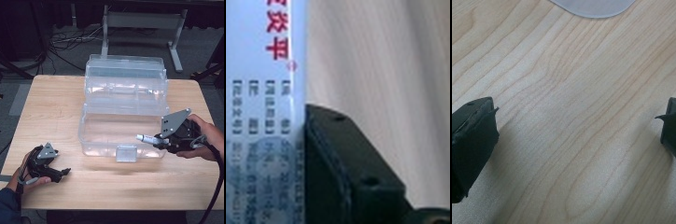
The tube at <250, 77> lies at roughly 89 millimeters from the camera.
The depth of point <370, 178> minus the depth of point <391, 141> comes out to -254 millimeters.
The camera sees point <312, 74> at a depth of 312 millimeters.
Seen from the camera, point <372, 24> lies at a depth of 339 millimeters.
